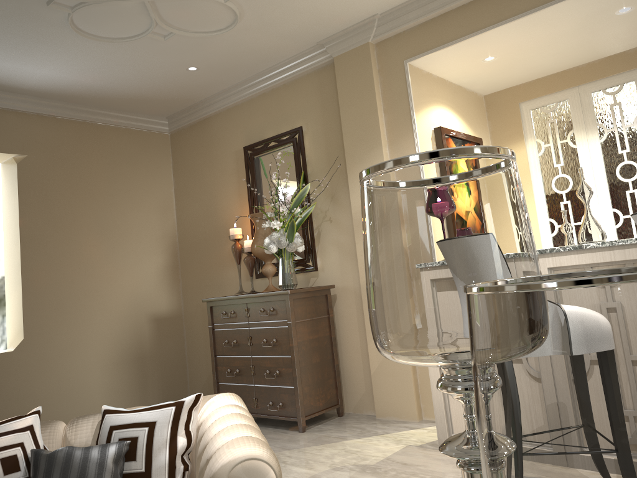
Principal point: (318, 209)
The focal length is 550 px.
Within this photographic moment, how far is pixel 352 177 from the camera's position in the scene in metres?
3.44

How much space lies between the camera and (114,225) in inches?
169

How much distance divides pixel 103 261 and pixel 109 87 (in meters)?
1.30

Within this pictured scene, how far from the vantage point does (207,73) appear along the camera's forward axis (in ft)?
12.8

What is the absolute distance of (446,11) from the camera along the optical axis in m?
3.11

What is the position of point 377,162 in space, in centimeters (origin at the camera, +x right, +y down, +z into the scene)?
(35, -28, 332)

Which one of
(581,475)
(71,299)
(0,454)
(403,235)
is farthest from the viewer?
(71,299)

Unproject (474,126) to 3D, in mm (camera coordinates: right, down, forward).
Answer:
(1095, -586, 3872)

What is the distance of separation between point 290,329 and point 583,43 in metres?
2.43

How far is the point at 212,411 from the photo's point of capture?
1.40 metres

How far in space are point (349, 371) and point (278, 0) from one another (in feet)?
7.40

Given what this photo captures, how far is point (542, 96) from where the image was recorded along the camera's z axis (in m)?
3.82

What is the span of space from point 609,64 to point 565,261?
1.94m

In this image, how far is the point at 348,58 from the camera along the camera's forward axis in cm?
349

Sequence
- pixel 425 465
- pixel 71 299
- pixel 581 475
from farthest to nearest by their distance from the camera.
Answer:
pixel 71 299, pixel 425 465, pixel 581 475

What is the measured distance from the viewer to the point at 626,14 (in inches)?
116

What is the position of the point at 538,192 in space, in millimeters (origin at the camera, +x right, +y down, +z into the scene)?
(1527, -121, 3826)

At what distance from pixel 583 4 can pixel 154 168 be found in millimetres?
3388

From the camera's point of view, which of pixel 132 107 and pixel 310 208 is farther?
pixel 132 107

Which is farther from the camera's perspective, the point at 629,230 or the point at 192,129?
the point at 192,129

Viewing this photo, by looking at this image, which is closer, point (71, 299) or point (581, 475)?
point (581, 475)

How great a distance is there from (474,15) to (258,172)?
1.87 meters

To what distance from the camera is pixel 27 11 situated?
9.31ft
